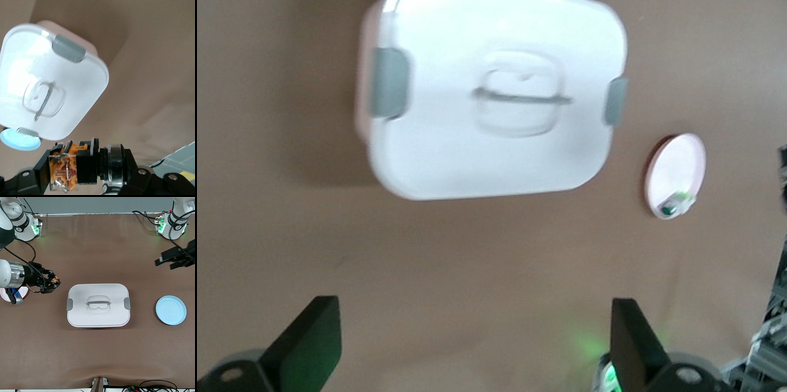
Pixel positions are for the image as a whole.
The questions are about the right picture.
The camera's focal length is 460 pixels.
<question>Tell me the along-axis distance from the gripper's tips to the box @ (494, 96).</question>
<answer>Measured along the approach axis, the fingertips are short of the box @ (494, 96) by 34.8 cm.</answer>
